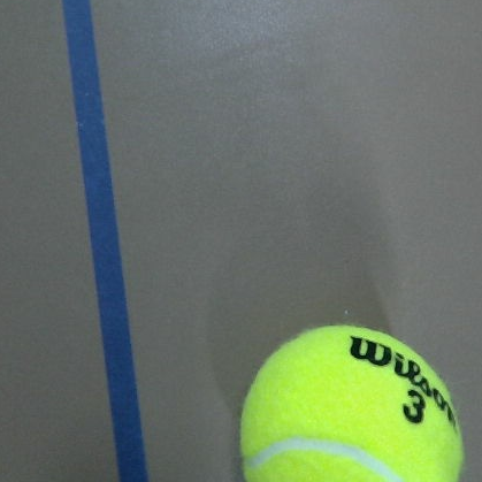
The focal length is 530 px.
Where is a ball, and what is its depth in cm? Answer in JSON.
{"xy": [345, 406], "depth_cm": 14.9}
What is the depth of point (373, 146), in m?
0.224
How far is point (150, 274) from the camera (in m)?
0.208
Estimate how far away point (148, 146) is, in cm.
21.2
